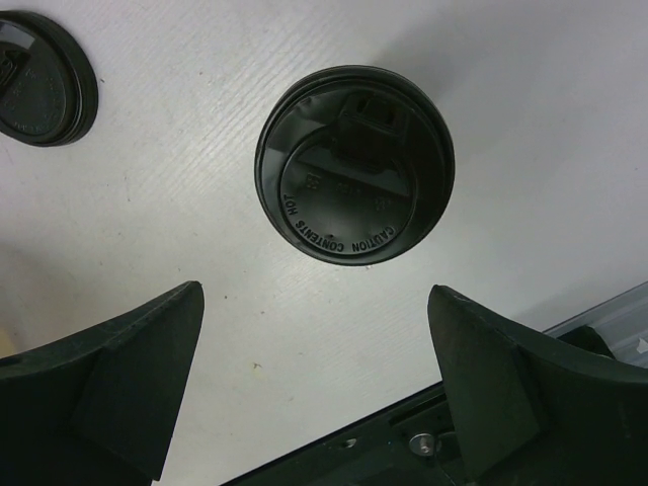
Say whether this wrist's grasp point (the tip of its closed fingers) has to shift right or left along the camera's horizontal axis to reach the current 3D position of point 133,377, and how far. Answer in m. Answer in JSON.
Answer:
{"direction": "left", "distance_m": 0.042}

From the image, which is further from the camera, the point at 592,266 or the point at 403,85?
the point at 592,266

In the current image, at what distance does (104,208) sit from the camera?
0.324 meters

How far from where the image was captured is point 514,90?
0.252 metres

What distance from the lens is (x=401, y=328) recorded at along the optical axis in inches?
13.23

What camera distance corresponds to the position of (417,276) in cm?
31.4

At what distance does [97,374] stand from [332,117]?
0.392ft

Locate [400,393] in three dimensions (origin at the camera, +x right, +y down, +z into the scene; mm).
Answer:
(72, 140, 366)

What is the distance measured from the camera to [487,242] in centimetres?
29.6

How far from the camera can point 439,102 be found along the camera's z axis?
0.261 metres

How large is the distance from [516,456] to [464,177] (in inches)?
8.80

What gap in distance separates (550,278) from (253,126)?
9.80 inches

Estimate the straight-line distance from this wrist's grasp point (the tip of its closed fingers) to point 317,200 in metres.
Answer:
0.045

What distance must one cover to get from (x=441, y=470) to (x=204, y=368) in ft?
0.810

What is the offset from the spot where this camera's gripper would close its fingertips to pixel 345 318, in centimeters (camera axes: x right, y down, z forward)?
(2.3, 4.6, 19.0)

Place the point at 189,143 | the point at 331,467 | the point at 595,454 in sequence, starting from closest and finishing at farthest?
the point at 595,454 < the point at 189,143 < the point at 331,467

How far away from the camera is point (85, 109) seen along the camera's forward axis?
0.280 m

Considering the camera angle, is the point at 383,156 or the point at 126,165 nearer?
the point at 383,156

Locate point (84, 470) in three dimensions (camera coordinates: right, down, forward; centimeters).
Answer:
(-4.6, 4.4, 7.6)

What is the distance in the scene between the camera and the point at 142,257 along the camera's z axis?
339mm

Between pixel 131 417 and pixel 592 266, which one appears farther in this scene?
pixel 592 266

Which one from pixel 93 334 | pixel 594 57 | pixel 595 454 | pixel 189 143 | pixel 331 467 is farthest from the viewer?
pixel 331 467

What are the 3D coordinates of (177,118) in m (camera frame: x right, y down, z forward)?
(-0.104, -0.089, 0.286)

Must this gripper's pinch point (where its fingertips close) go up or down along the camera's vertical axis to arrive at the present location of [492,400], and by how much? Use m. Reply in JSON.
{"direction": "down", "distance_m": 0.019}

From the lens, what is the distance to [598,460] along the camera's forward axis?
6.2 cm

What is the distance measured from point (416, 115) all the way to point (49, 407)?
14.2 cm
